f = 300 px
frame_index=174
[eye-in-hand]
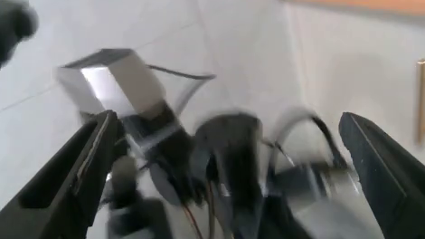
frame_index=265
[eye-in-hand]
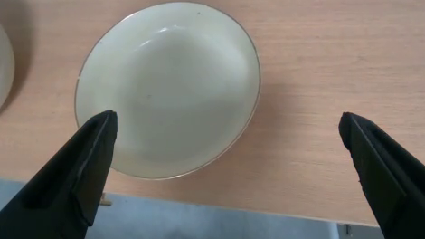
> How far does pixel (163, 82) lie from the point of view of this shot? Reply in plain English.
The distance from the camera to pixel (163, 82) comes out to 25.0 cm.
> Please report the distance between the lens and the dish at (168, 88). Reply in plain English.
The camera sees the dish at (168, 88) at a depth of 24.7 cm.
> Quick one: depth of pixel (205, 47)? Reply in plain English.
The camera is separated from pixel (205, 47) by 25.8 cm.
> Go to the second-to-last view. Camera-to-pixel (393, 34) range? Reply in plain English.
Judging by eye, pixel (393, 34) is 43.0 cm from the camera.
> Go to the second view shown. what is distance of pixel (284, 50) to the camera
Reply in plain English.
Relative to the camera, pixel (284, 50) sits at a depth of 24.6 cm.
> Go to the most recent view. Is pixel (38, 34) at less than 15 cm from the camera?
no
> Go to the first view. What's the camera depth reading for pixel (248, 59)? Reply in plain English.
The picture puts pixel (248, 59) at a depth of 73.6 cm.
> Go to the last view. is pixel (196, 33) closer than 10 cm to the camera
no
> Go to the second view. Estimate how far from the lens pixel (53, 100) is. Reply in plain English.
Pixel (53, 100) has a depth from the camera of 26.0 cm.
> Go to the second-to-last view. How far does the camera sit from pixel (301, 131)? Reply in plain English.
The estimated depth of pixel (301, 131) from the camera is 89.5 cm.
